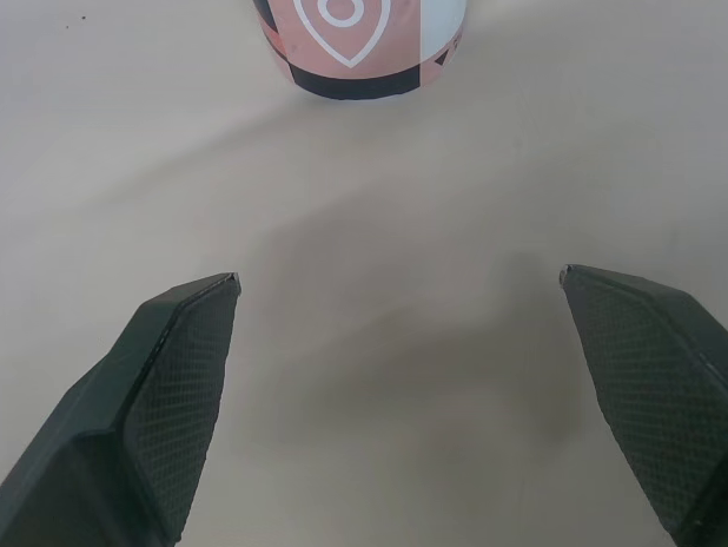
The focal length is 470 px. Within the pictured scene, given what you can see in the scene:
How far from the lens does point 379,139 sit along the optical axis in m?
0.14

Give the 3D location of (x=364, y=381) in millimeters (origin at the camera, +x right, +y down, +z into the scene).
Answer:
(0, 25, 107)

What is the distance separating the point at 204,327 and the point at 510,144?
0.10 metres

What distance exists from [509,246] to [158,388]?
0.09 m

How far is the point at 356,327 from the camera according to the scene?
11.6 cm

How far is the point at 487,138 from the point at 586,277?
2.36 inches

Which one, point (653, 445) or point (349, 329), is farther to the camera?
point (349, 329)

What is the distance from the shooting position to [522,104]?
140mm

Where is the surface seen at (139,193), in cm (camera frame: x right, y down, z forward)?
(-6.9, -2.5, 14.1)

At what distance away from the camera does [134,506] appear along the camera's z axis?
6.0cm

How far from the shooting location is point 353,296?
12.0 centimetres

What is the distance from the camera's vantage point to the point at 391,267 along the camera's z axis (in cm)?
12.4

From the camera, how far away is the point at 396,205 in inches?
5.14

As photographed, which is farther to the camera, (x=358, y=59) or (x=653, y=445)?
(x=358, y=59)

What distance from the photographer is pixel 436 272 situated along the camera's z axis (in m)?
0.12

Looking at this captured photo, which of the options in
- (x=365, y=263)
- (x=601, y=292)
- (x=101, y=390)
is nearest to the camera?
(x=101, y=390)

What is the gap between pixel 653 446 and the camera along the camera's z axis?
2.80 inches

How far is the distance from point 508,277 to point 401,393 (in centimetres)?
4.1

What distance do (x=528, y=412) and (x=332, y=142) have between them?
3.67 inches

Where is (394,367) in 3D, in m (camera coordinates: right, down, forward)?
(0.007, 0.022, 0.110)

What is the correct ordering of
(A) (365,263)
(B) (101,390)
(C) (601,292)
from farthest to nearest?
(A) (365,263), (C) (601,292), (B) (101,390)

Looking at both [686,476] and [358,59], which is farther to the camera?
[358,59]
